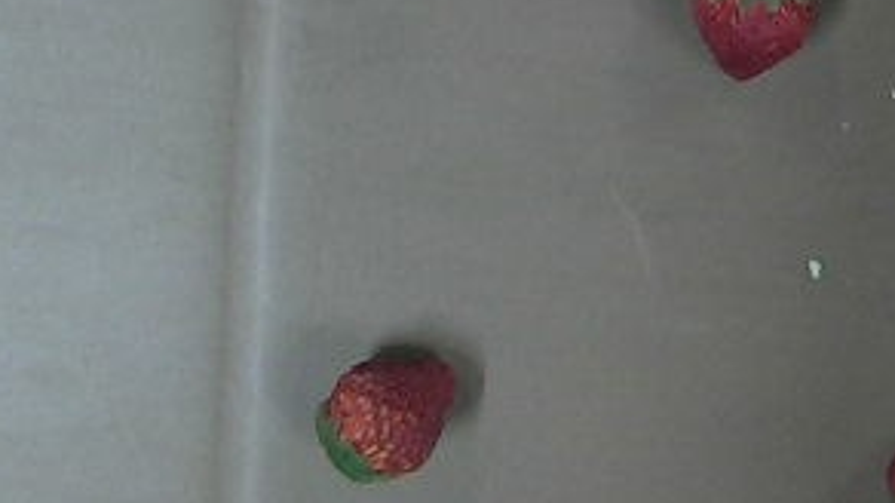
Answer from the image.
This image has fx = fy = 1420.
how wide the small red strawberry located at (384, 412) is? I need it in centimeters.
2.9 centimeters
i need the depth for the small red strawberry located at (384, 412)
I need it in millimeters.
363 millimeters
